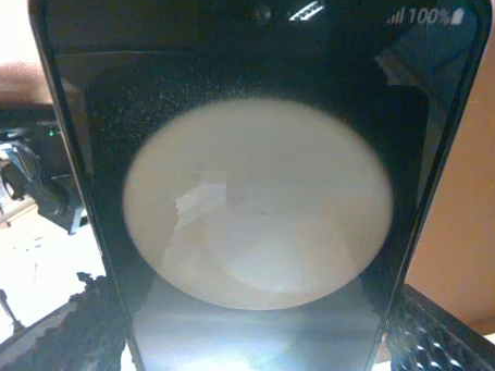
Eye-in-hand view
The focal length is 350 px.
Operator: Would you say the phone is less than 5 inches from the gripper's fingertips? True or false?
Robot: true
